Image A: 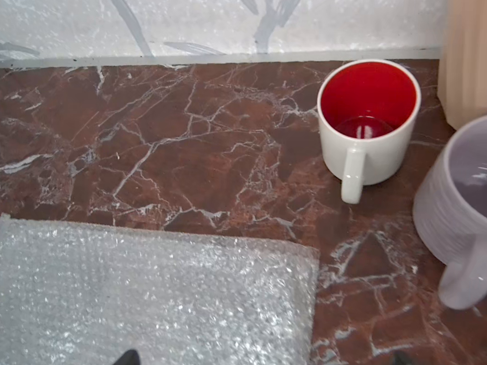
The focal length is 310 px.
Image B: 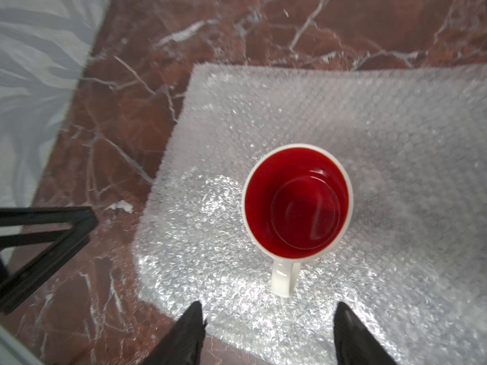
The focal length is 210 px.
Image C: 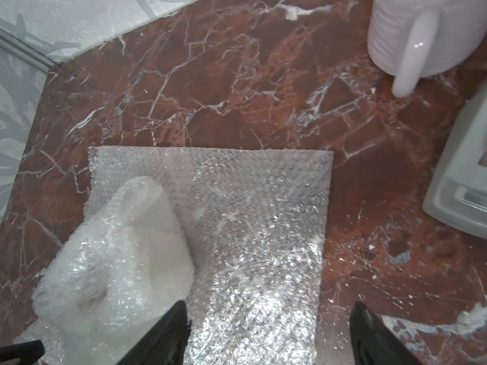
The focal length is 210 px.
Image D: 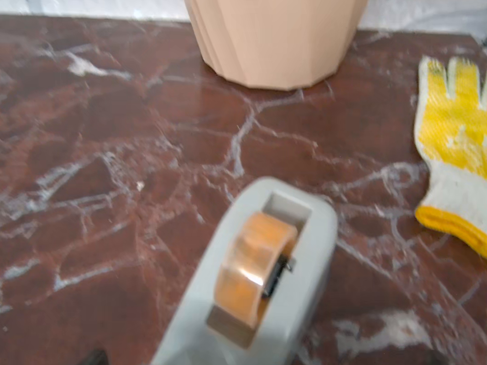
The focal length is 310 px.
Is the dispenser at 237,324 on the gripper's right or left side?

My answer: left.

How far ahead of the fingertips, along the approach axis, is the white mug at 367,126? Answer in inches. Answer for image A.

10.4 inches ahead.

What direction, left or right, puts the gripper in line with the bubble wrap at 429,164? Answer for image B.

Should be right.

